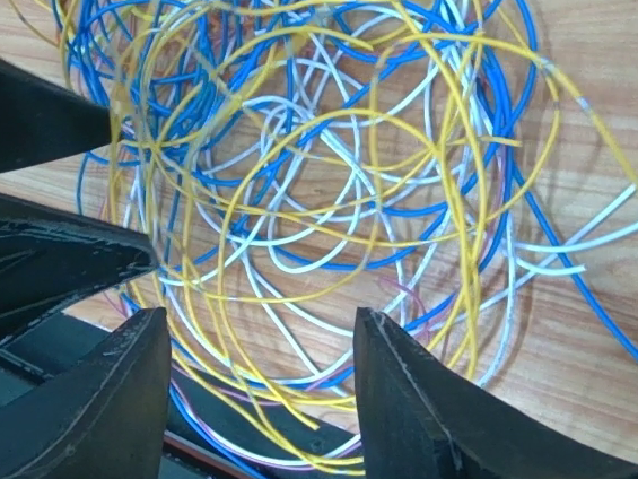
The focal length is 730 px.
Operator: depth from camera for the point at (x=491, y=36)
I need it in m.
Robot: 0.236 m
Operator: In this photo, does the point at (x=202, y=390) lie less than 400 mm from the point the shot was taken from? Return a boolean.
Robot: true
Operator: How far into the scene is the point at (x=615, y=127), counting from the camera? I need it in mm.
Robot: 219 mm
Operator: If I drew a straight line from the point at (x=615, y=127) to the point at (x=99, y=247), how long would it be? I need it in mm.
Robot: 154 mm
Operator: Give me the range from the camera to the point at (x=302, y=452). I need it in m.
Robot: 0.269 m
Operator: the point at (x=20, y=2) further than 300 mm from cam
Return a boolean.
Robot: true
